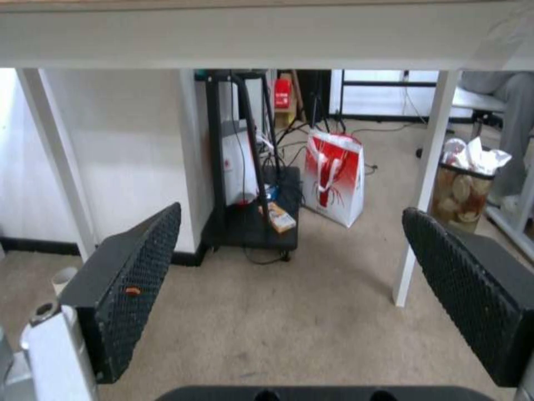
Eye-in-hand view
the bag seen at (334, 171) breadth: 1.0ft
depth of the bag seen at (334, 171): 4.4ft
